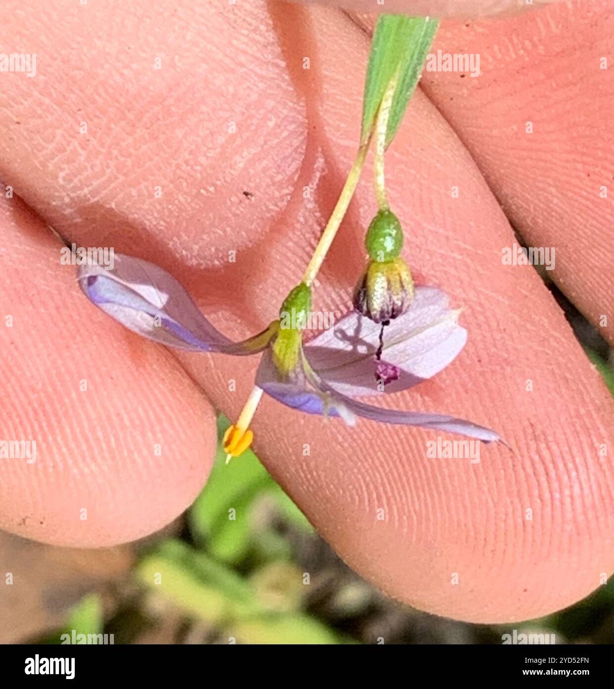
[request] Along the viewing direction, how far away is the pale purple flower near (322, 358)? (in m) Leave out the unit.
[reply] 0.068
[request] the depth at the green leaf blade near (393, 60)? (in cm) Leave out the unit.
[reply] 6.1
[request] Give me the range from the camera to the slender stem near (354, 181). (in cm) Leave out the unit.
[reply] 6.1
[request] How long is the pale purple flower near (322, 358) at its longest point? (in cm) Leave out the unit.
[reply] 2.3
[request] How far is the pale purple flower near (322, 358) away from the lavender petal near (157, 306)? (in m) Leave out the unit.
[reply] 0.009
